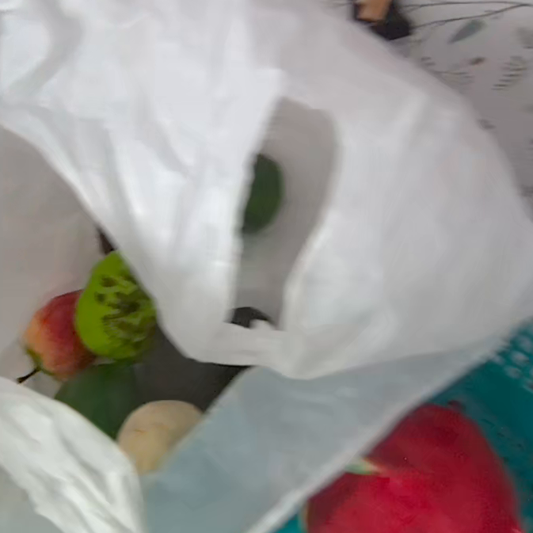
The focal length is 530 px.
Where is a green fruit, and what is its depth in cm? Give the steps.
Location: (112, 320)
Edges: (89, 280), (140, 355)
Size in pixels = sqrt((140 - 89)**2 + (355 - 280)**2) = 91 px
Actual size ~ 5.8 cm
Distance from the camera = focal length * actual size / size in pixels = 530 * 5.8 / 91 = 33.8 cm
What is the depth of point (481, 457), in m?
0.237
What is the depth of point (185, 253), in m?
0.190
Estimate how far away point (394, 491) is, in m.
0.219
